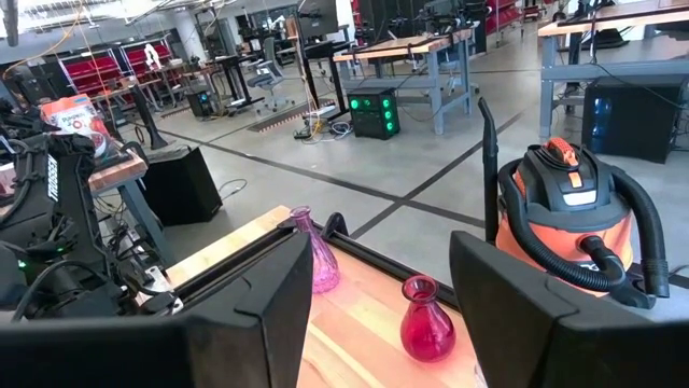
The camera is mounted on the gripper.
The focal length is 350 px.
Distance from the claw tips to the pink bottle vase located at (426, 330) is estimated at 0.361 meters.
